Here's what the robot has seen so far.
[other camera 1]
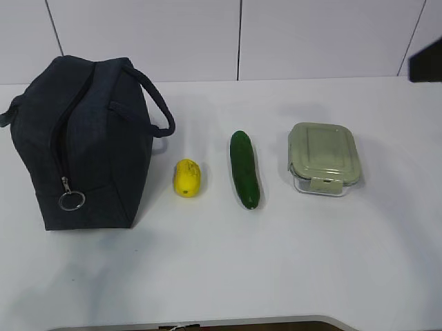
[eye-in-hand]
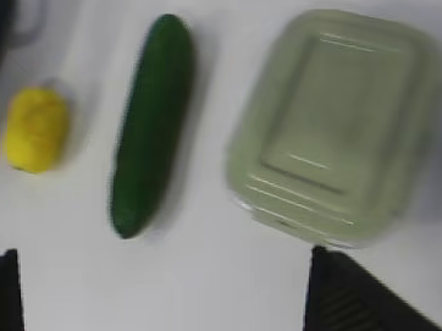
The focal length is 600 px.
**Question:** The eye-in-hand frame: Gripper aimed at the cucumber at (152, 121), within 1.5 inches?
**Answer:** No

